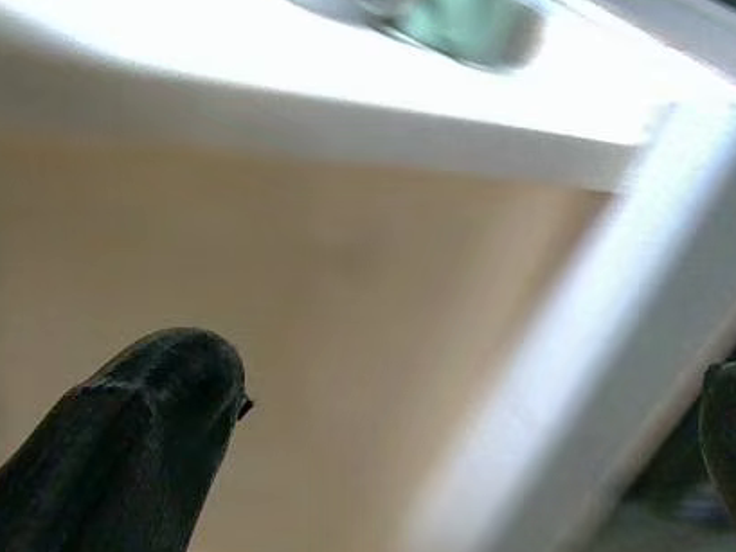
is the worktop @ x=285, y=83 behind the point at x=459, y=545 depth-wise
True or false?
false

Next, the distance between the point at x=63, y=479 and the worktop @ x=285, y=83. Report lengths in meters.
0.315

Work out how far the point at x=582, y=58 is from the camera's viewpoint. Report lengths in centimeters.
50.3

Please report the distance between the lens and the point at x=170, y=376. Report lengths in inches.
3.2

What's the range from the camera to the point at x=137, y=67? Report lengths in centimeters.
31.9

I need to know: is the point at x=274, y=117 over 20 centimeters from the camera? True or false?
true

